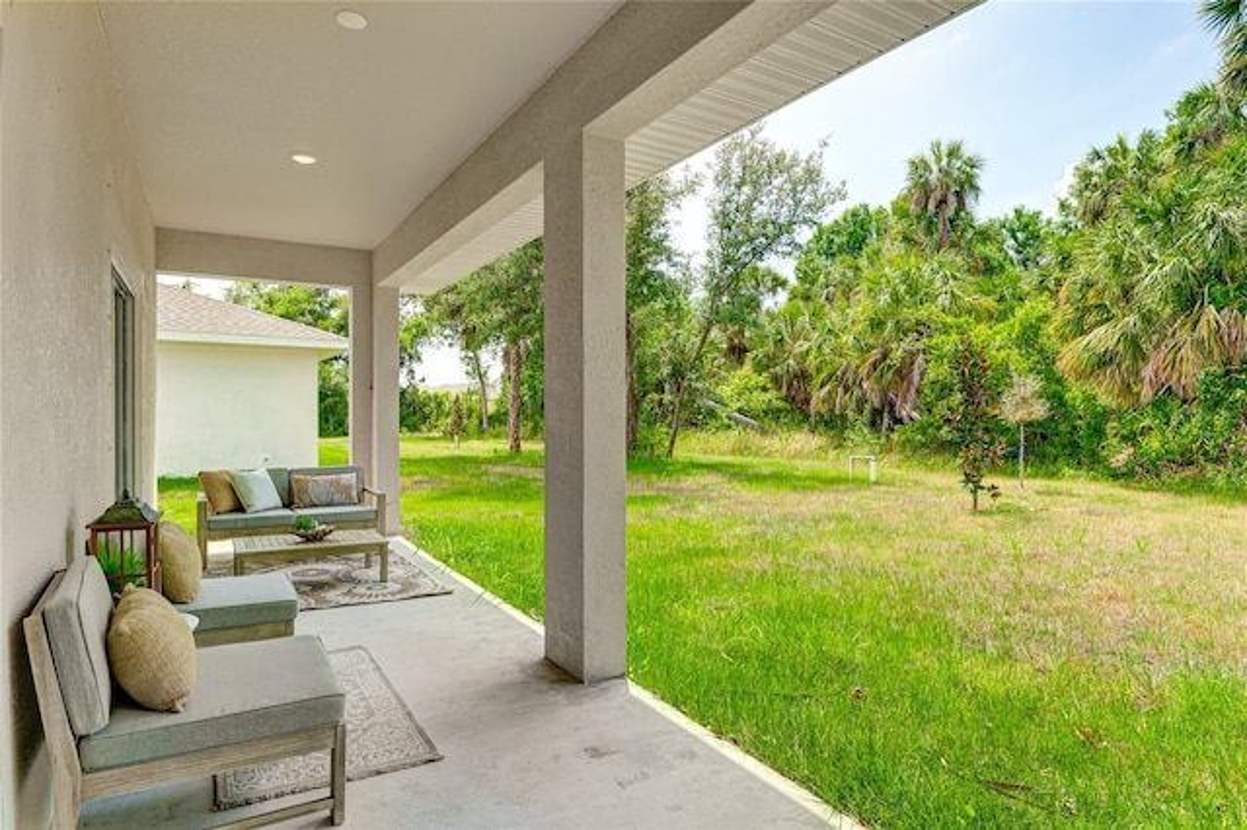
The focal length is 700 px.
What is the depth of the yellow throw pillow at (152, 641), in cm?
192.3
